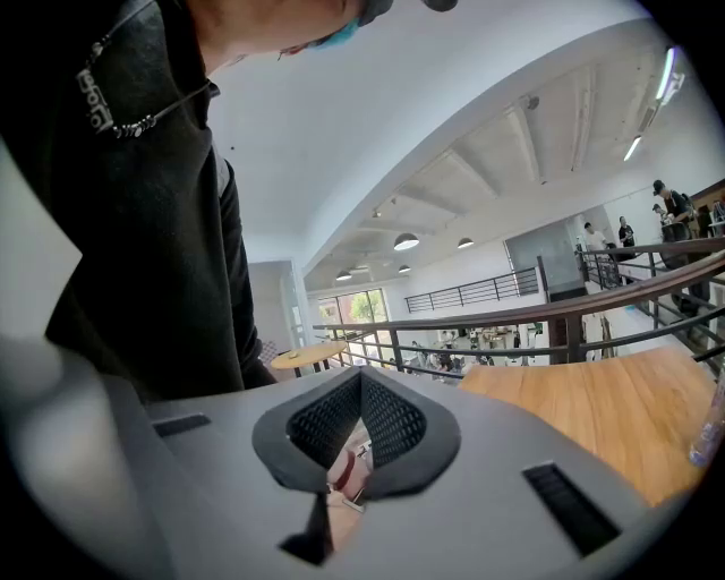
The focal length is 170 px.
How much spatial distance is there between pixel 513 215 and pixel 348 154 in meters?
5.776

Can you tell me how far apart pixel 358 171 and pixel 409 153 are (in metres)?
0.669

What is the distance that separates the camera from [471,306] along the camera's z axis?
566.3 cm

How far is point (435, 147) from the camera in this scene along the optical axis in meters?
0.951

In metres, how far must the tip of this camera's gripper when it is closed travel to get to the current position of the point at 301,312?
3.195

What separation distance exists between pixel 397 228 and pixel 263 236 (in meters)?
3.826

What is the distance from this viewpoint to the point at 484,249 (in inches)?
203.29

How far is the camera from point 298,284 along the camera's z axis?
3117 millimetres

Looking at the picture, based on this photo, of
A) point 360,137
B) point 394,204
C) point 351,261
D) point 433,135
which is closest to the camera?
point 433,135

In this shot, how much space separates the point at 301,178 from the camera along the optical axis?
2.734 metres

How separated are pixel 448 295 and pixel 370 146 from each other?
593.2 cm

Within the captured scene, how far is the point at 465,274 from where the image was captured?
571.0 centimetres

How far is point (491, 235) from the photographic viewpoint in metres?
4.936

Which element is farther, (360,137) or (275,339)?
(275,339)

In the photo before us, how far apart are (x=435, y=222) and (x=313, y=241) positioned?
4779 millimetres

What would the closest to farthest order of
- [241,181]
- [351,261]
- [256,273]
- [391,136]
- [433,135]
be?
[433,135] < [391,136] < [241,181] < [256,273] < [351,261]

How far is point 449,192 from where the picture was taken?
13.885 ft

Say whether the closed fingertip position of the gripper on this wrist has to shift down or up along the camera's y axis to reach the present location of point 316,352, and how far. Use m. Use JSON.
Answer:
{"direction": "down", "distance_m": 0.759}

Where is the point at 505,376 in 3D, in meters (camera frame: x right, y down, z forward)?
(0.618, 0.390, 0.567)

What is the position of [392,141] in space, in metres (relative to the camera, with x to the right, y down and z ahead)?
(0.229, -1.161, 1.107)

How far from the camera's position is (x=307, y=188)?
8.952ft

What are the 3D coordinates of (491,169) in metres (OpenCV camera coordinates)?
(3.375, -3.124, 3.374)

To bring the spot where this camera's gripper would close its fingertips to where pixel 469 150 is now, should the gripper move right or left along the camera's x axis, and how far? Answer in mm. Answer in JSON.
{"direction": "right", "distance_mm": 2331}

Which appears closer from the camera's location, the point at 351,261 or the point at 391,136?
the point at 391,136

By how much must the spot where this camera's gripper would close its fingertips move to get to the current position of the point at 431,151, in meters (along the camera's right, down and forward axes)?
(0.486, -1.021, 0.877)

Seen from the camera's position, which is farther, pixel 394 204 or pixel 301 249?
pixel 394 204

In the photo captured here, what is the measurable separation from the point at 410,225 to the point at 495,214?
3005mm
